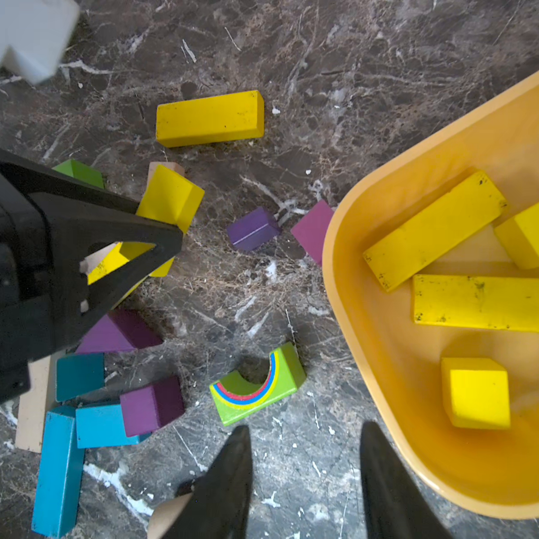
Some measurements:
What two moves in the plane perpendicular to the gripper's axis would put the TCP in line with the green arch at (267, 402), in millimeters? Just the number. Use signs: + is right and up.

-26, -75

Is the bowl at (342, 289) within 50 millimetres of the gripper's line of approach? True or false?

True

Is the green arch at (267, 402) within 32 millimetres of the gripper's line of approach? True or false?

False

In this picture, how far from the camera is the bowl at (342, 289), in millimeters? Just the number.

165

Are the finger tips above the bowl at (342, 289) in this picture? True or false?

False

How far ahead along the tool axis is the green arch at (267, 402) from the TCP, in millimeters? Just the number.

78

